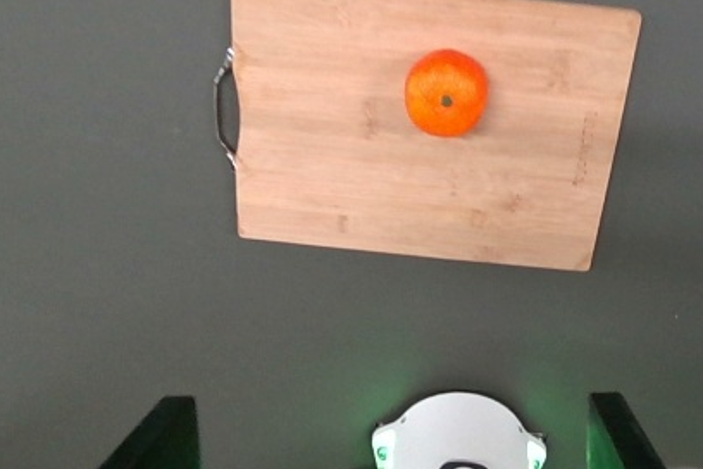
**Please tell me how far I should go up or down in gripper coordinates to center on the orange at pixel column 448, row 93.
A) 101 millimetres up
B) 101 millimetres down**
A) 101 millimetres up

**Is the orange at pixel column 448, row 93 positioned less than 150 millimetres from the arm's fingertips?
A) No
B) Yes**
A) No

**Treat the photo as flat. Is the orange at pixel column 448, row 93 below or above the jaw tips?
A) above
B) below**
A) above

